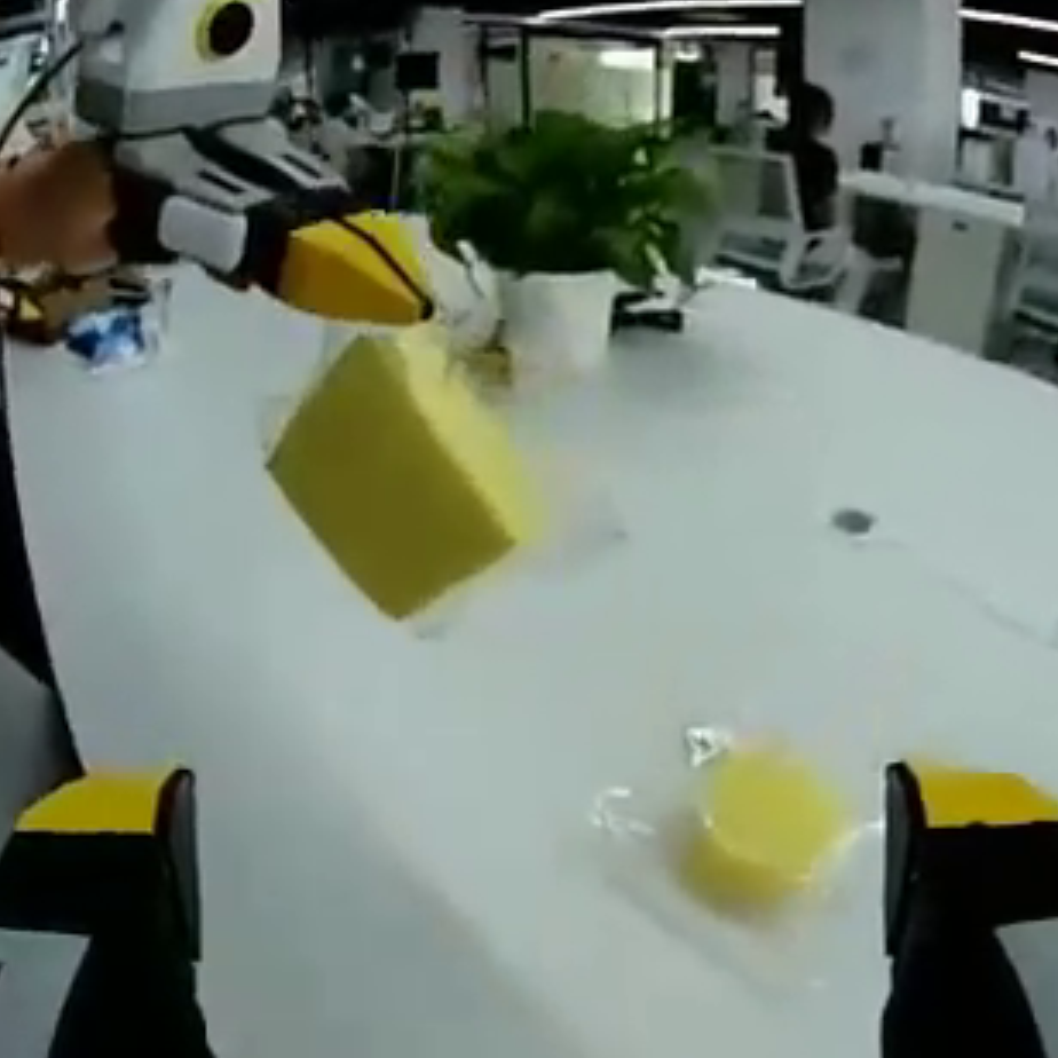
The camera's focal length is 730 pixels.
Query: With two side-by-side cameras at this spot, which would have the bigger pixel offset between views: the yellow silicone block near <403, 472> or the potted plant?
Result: the yellow silicone block
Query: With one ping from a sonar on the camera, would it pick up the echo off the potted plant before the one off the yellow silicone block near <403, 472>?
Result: no
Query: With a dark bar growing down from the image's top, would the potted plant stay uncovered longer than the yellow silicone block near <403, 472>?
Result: no
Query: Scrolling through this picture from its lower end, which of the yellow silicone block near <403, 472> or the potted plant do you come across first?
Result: the yellow silicone block
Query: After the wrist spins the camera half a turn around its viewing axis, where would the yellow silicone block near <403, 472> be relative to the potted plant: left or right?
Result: right
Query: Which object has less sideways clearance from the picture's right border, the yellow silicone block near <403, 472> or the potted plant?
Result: the potted plant
